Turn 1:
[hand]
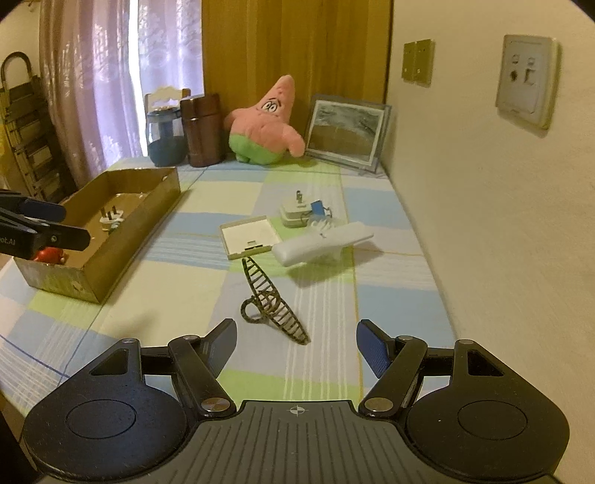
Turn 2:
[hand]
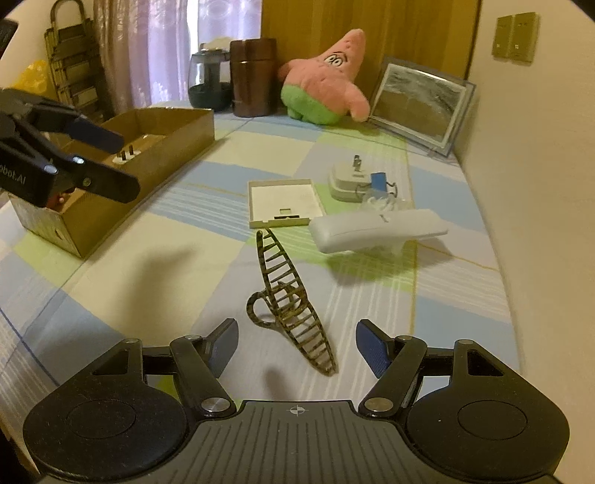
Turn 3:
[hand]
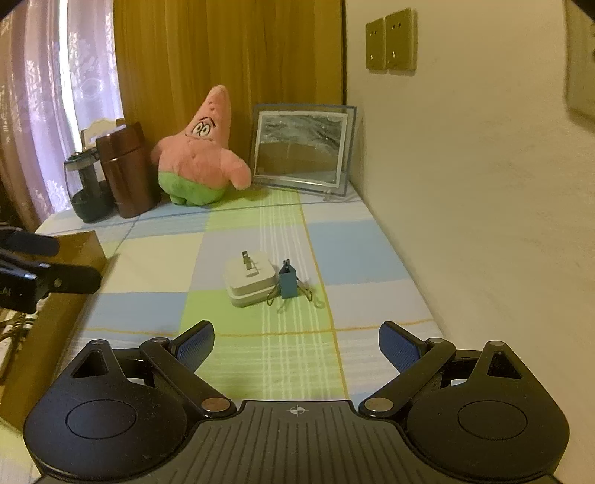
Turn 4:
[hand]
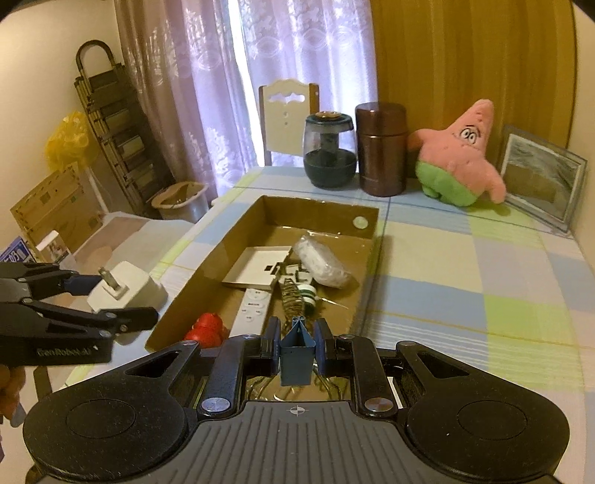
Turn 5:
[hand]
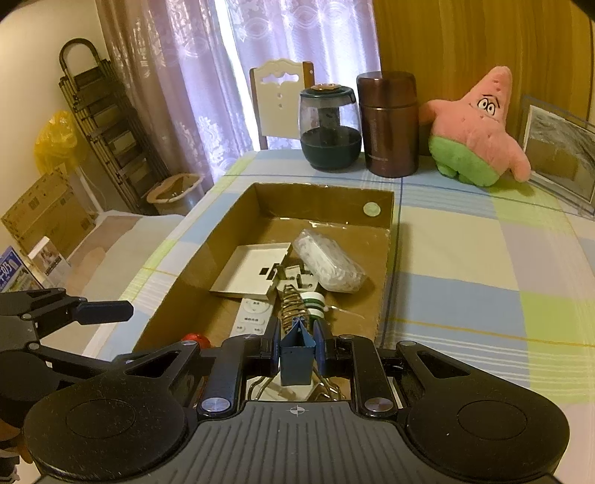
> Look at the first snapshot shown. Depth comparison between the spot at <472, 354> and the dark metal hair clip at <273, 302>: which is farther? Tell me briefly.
Farther: the dark metal hair clip at <273, 302>
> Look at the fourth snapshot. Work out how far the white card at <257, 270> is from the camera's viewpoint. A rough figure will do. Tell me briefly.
Close to 42 centimetres.
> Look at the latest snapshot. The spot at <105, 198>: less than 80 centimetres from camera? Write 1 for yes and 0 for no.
0
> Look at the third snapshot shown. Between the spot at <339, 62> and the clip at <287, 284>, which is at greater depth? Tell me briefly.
The spot at <339, 62>, by depth.
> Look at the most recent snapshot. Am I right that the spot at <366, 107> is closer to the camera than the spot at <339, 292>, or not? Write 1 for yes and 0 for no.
0
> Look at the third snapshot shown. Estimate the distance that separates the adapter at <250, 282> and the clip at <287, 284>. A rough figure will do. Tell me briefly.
Looks like 4 centimetres.
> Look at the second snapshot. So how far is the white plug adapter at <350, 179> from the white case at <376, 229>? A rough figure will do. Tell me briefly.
About 12 centimetres apart.
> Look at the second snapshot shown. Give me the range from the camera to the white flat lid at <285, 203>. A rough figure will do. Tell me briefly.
Somewhere near 32 centimetres.
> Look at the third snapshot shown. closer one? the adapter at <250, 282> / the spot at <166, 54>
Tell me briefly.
The adapter at <250, 282>, by the look of it.
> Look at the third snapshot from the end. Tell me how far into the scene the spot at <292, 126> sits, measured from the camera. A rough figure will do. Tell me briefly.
Depth: 50 centimetres.
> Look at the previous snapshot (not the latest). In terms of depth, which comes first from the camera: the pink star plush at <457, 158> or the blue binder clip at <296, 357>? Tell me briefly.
The nearer one is the blue binder clip.
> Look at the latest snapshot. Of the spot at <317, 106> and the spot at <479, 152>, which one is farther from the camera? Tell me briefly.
It would be the spot at <317, 106>.
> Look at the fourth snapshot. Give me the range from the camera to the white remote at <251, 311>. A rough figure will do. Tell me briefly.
The white remote at <251, 311> sits about 35 centimetres away.
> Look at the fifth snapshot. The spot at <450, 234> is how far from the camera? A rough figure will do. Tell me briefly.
35 centimetres.
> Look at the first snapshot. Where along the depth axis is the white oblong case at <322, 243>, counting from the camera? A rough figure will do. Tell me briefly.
Approximately 35 centimetres.
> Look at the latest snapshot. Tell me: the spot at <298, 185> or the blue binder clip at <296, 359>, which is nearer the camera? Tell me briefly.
The blue binder clip at <296, 359>, I think.
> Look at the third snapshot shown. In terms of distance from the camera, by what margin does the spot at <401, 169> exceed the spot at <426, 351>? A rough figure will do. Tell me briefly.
My estimate is 25 centimetres.
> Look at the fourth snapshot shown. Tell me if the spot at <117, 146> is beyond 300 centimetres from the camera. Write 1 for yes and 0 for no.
0
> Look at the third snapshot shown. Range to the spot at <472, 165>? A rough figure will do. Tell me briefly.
20 centimetres, roughly.
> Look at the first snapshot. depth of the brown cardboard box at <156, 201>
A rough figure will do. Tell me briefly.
That's 46 centimetres.
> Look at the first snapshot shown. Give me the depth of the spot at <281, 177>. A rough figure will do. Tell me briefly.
61 centimetres.
